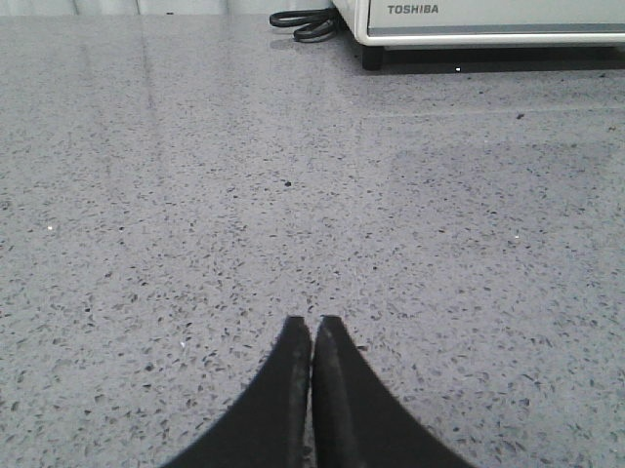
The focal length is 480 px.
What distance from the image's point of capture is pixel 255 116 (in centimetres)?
33.7

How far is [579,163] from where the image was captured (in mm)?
281

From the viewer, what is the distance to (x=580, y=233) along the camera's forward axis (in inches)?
8.85

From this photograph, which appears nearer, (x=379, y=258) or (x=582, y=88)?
(x=379, y=258)

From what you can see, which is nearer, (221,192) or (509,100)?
(221,192)

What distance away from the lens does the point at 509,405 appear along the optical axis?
0.495 feet

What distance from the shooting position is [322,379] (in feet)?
0.283

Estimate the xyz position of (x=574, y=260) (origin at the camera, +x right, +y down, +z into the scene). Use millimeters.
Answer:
(112, 20, 208)

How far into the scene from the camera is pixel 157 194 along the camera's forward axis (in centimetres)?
25.1

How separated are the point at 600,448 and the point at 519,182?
152 mm

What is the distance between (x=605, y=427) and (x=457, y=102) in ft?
0.854

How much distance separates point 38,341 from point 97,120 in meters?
0.198

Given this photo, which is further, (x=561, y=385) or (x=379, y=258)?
(x=379, y=258)

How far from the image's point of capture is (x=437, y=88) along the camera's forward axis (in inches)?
15.19

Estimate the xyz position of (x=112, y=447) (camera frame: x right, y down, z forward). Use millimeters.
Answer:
(-57, 67, 140)

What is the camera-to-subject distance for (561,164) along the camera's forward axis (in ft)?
0.917

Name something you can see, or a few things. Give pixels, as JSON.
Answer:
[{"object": "black power cord", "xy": [305, 21]}]

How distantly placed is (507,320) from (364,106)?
0.697ft
